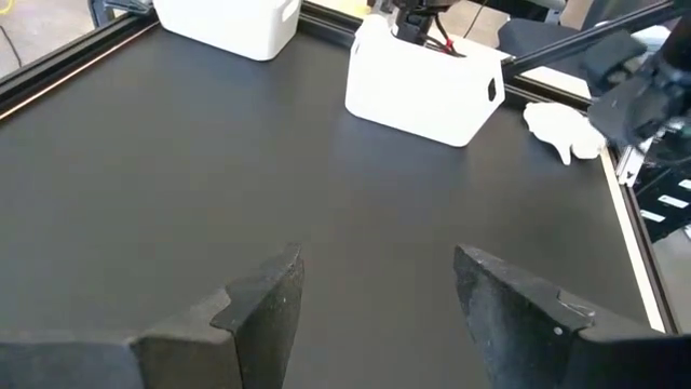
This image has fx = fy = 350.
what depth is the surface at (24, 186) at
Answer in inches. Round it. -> 12 inches
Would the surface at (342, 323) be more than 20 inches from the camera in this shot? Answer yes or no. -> no
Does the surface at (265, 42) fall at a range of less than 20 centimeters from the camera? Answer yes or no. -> no
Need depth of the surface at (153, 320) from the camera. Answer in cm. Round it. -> 27 centimeters
